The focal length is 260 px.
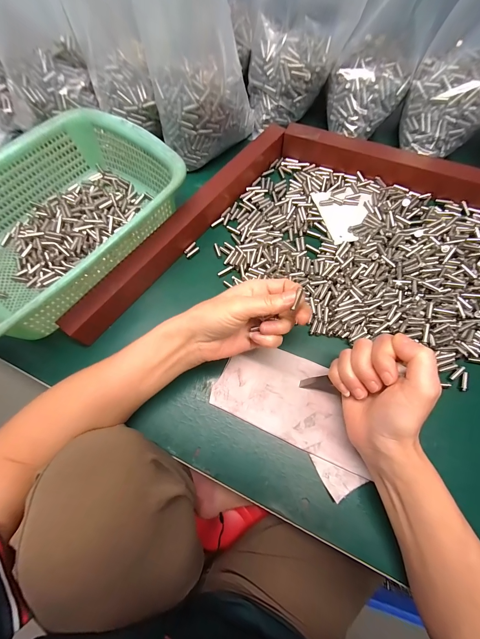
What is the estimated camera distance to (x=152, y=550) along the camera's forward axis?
0.18 m

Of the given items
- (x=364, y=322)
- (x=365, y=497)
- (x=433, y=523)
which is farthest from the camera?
(x=364, y=322)

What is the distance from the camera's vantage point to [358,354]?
0.23 m

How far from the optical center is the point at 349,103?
37.5 centimetres

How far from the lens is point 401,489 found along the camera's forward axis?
193 millimetres

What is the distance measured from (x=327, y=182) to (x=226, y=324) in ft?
0.97

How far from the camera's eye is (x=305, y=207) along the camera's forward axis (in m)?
0.37

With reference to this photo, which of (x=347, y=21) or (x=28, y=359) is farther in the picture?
(x=347, y=21)

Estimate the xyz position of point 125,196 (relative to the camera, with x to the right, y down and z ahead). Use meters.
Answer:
(-0.164, -0.173, 0.373)

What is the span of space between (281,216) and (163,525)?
0.36 meters

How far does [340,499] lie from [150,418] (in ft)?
0.65

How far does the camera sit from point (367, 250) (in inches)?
12.98

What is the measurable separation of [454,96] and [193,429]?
1.646ft

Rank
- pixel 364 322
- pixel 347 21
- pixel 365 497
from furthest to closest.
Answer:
1. pixel 347 21
2. pixel 364 322
3. pixel 365 497

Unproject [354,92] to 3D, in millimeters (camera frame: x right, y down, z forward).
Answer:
(155, -306, 368)

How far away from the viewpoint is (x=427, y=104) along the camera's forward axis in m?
0.35

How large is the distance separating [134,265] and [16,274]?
164 mm

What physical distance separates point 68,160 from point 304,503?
52.3 cm

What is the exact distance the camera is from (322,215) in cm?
35.9

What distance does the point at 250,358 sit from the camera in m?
0.29

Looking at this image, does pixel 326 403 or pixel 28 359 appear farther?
pixel 28 359

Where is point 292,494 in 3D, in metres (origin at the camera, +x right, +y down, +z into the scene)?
(0.049, 0.166, 0.237)
